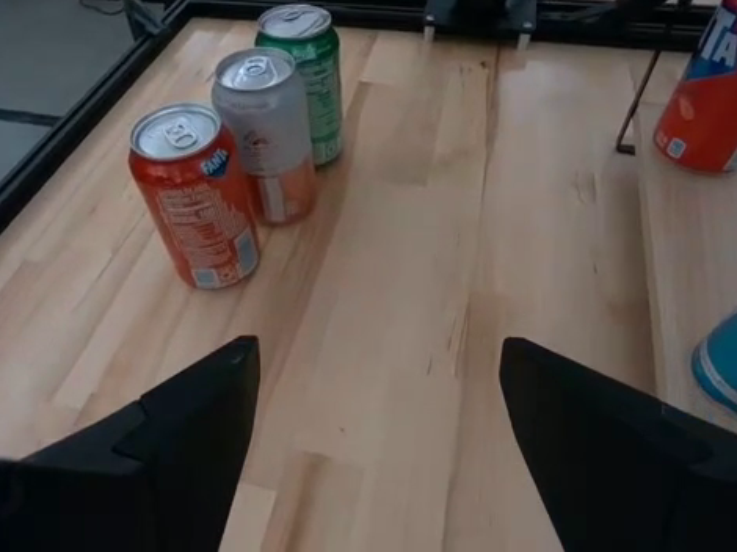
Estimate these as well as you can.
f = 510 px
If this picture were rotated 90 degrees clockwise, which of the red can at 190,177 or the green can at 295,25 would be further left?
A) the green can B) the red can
B)
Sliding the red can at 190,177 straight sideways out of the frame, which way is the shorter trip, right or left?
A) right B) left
B)
